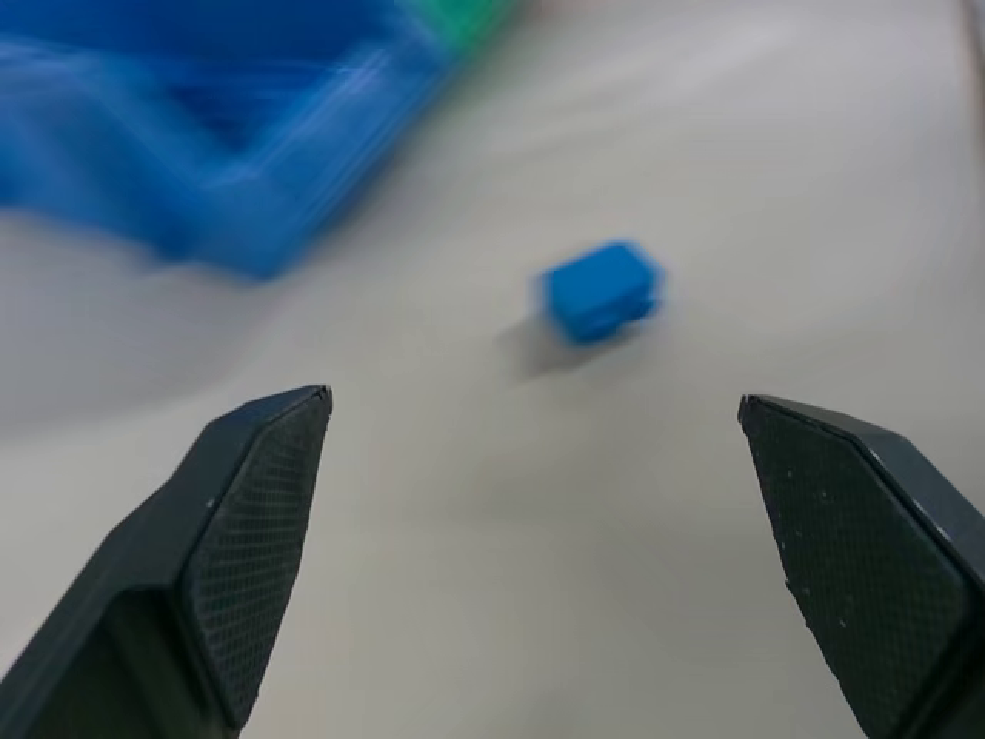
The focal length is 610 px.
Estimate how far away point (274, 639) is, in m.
0.08
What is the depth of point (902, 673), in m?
0.06
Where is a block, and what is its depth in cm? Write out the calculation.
Location: (601, 288)
Endpoints: (550, 317), (659, 267)
Apparent size = √((659 − 550)² + (317 − 267)²) = 120 px
Physical size ≈ 3.6 cm
Depth = focal length × physical size / apparent size = 610 × 3.6 / 120 = 18.3 cm
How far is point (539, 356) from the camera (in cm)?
18.0
